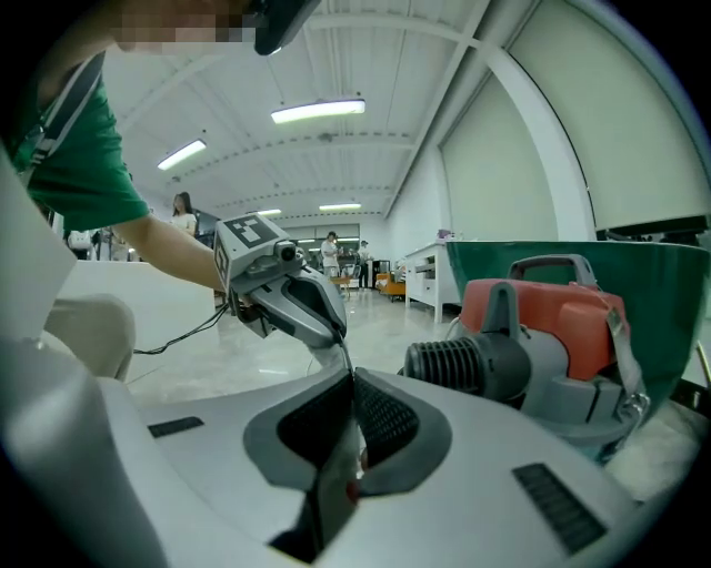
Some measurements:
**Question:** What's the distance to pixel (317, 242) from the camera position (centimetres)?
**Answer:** About 486.0 centimetres.

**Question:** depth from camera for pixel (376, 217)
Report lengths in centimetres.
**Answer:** About 481.5 centimetres.

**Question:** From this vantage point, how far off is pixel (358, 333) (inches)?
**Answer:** About 51.1 inches.

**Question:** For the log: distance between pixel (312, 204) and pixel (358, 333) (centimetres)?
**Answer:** About 463.2 centimetres.

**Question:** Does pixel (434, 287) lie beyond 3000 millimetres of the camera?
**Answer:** No.

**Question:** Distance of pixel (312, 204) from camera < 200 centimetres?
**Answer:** No.

